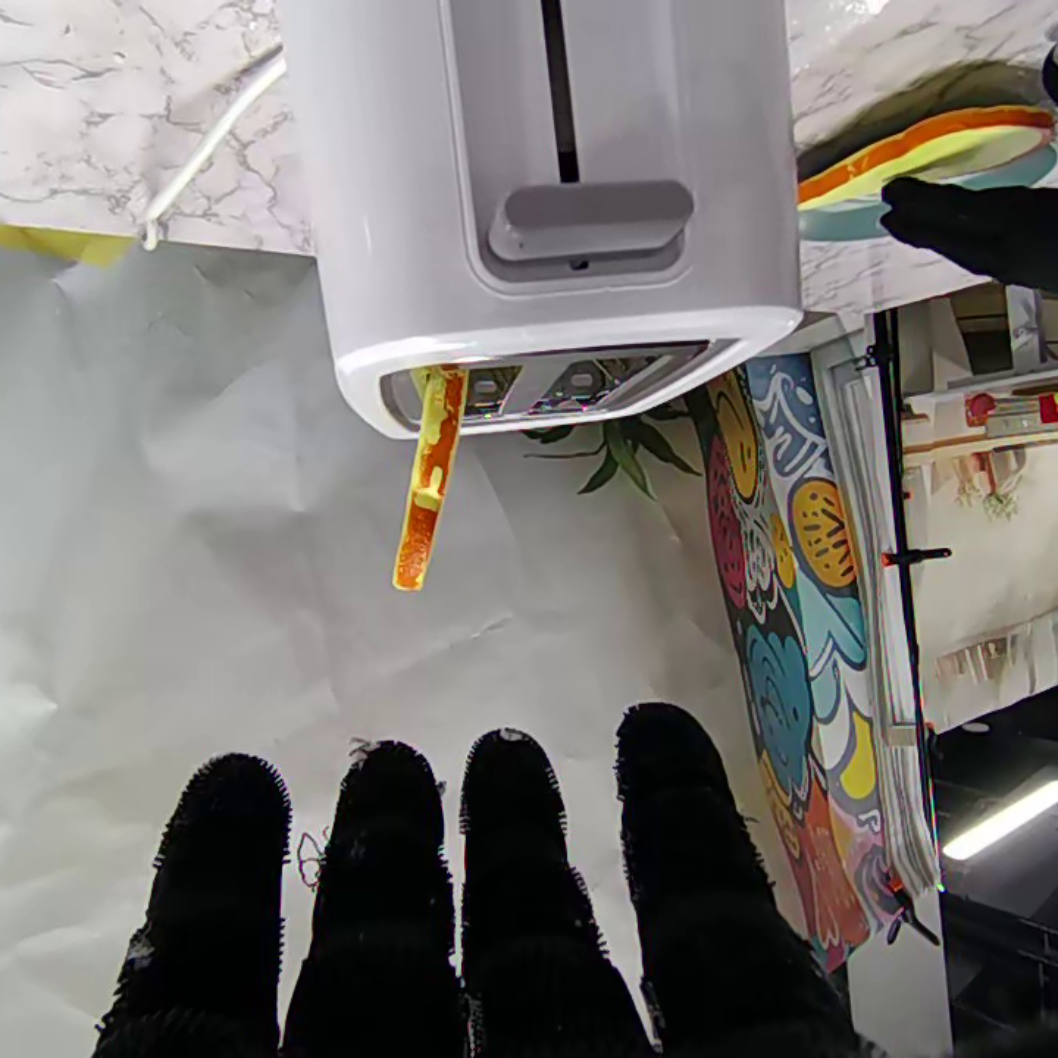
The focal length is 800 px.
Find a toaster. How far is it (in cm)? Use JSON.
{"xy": [550, 177], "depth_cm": 19.0}
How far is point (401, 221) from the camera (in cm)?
18.8
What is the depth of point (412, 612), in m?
0.92
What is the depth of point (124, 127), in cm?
39.3
